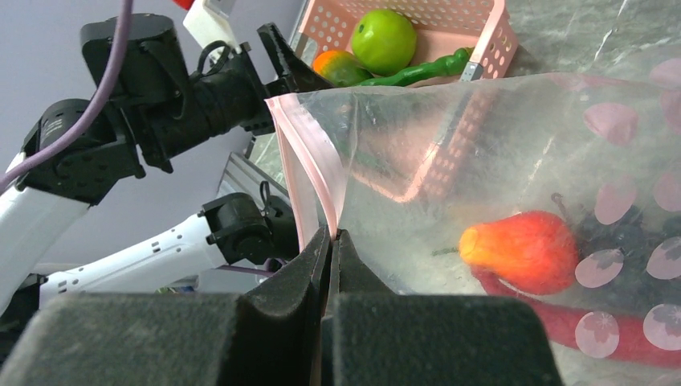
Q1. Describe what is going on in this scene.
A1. Robot arms are working at a table, with grippers at the pink edge of a see-through bag that has pink dots. An orange-red, pear-shaped item and a long red item can be seen through the bag. Behind it is a pink basket holding toy-like produce, including a round green item and a long green one.

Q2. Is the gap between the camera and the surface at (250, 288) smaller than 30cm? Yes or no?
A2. no

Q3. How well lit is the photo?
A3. The scene is evenly and fairly brightly lit, so the main objects are easy to see.

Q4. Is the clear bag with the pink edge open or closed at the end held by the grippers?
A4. Open

